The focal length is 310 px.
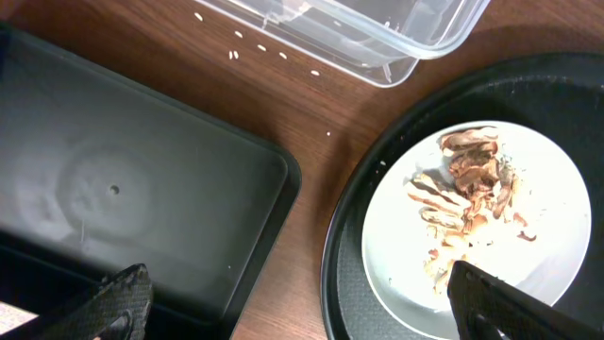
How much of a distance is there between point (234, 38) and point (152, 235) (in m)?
0.177

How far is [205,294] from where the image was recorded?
0.882ft

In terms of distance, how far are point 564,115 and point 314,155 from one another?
0.686ft

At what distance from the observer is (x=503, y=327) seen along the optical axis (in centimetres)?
7.1

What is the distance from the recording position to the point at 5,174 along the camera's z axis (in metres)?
0.250

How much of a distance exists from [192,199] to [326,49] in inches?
6.42

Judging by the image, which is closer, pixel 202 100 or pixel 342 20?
pixel 342 20

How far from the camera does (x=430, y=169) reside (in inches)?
9.88

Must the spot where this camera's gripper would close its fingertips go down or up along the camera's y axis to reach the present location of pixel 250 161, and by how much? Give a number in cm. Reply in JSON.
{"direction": "up", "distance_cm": 4.1}

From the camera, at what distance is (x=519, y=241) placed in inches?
10.16

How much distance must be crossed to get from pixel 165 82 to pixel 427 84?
0.211 m

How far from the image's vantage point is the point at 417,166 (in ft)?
0.817

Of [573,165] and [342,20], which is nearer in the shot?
[342,20]

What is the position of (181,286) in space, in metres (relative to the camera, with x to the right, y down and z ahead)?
(-0.107, 0.101, 0.267)

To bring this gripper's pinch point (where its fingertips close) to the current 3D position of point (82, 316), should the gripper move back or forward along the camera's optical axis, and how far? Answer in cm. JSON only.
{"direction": "back", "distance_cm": 2.9}

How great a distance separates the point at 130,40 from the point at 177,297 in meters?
0.218

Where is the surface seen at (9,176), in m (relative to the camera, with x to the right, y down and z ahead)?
(-0.242, 0.004, 0.250)

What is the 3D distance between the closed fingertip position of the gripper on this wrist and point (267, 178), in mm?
164

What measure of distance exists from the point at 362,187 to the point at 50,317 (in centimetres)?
21.2

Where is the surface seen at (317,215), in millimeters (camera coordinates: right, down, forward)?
(12, 38, 262)

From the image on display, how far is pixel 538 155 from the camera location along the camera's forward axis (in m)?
0.242

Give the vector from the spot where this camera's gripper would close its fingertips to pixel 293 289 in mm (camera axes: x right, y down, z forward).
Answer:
(-8, 71, 176)

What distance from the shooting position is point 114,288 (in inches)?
3.03

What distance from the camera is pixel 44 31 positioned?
23.7 centimetres
